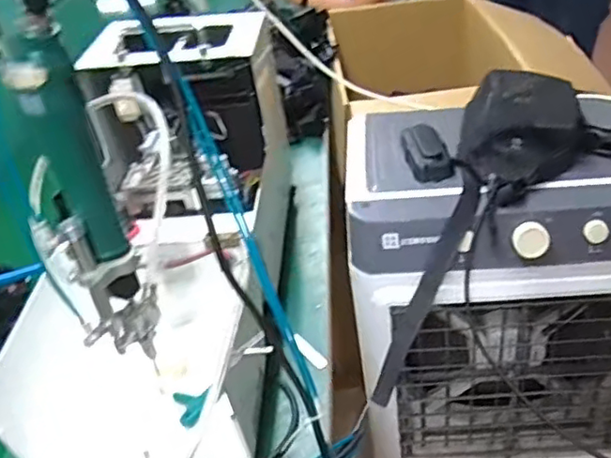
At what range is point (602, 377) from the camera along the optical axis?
844 millimetres

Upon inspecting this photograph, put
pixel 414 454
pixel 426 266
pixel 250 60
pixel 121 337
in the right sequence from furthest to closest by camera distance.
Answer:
pixel 414 454
pixel 250 60
pixel 426 266
pixel 121 337

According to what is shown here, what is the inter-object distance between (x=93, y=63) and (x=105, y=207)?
33.1cm

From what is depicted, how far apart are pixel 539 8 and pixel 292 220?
113.9 cm

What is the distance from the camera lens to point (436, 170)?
71.9cm

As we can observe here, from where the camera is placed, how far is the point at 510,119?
0.697 metres

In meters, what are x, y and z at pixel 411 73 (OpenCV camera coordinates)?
(0.262, -0.380, 1.498)

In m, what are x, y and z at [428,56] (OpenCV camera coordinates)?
(0.297, -0.413, 1.467)

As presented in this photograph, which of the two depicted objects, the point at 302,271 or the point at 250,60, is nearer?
the point at 250,60

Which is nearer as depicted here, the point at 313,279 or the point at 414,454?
the point at 313,279

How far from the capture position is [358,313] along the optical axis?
2.514 feet

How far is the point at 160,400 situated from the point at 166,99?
1.254 ft

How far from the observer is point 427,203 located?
68.3 centimetres

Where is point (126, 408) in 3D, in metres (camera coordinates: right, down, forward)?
(-0.182, 0.185, 0.643)

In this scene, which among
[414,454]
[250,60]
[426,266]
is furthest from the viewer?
[414,454]

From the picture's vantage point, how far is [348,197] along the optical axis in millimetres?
732

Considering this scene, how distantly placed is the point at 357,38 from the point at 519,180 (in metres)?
0.928

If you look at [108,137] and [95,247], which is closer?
[95,247]

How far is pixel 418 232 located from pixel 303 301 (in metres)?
0.199

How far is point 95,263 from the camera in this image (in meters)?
0.505

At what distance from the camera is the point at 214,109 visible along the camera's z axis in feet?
2.638

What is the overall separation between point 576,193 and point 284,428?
41.4 cm

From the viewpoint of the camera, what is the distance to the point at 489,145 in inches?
26.88
